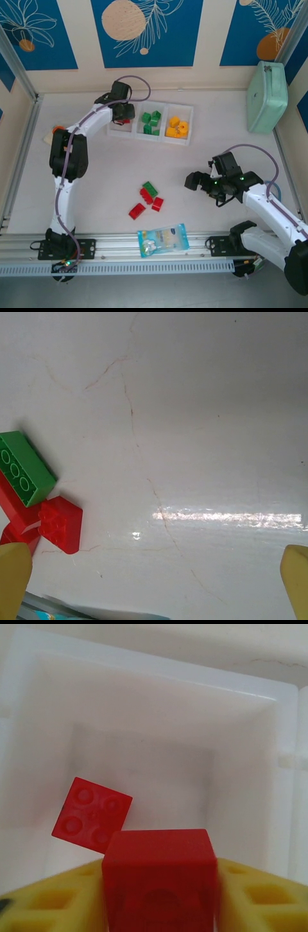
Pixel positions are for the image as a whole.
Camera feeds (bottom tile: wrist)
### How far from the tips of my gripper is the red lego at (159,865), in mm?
25 mm

